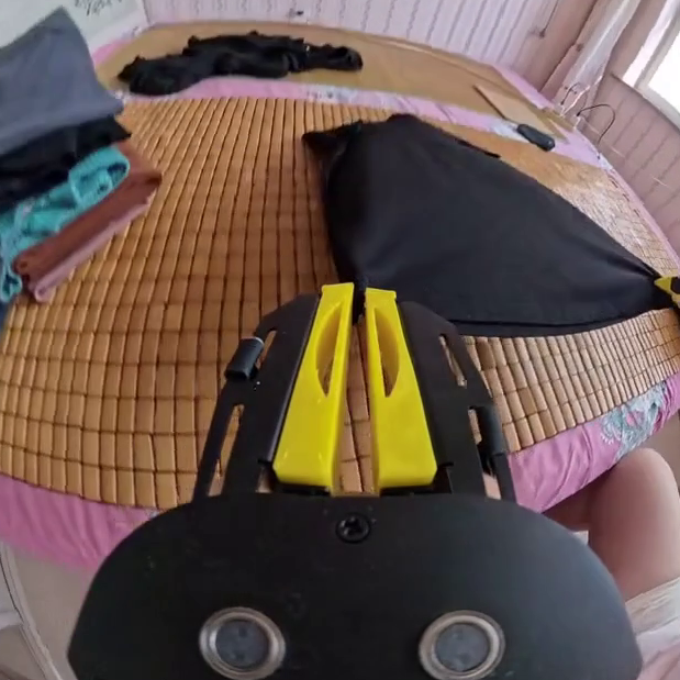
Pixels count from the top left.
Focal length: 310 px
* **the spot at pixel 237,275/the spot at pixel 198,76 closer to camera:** The spot at pixel 237,275
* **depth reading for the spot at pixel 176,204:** 48.5 centimetres
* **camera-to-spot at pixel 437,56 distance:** 117.4 centimetres
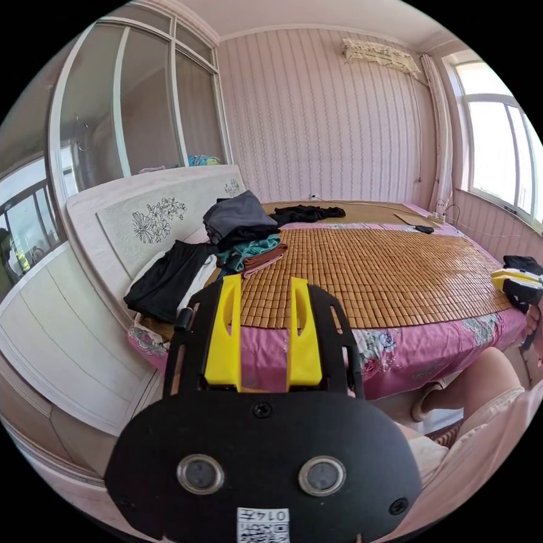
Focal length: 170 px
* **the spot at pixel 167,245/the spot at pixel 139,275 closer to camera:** The spot at pixel 139,275
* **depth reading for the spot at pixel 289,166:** 208.3 centimetres
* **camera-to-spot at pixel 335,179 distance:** 206.4 centimetres
